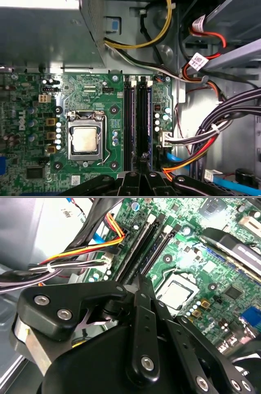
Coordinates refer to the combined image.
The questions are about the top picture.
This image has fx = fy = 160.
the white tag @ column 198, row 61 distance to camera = 0.153 m.
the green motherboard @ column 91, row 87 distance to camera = 0.220 m.
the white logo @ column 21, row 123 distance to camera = 0.213 m.
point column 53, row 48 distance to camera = 0.141 m.
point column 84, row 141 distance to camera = 0.213 m.
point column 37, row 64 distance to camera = 0.201 m.
